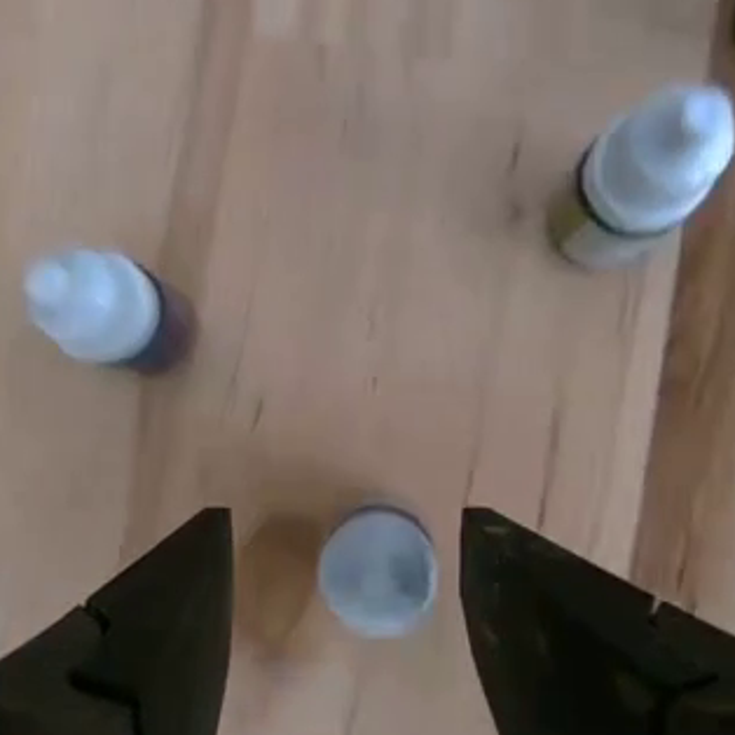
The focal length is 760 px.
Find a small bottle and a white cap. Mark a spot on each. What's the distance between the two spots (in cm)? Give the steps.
Small bottle: pixel (651, 167), depth: about 10.3 cm
White cap: pixel (375, 572), depth: about 10.3 cm
Difference across the image: about 6.7 cm
Depth difference = 10.3 - 10.3 = 0.0 cm
Straight-line distance = sqrt(difference across the image^2 + depth difference^2) = sqrt(6.7^2 + 0.0^2) = 6.7 cm
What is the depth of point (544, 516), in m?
0.142
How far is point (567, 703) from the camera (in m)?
0.074
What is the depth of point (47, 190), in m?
0.156
